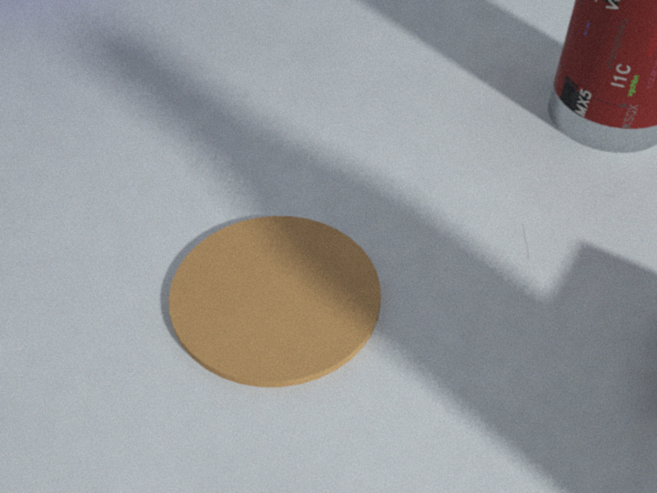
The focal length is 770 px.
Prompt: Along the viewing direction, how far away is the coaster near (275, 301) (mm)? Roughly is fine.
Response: 308

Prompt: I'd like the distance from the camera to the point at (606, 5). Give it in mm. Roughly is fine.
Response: 330

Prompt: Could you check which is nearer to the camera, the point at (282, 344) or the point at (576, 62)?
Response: point at (282, 344)

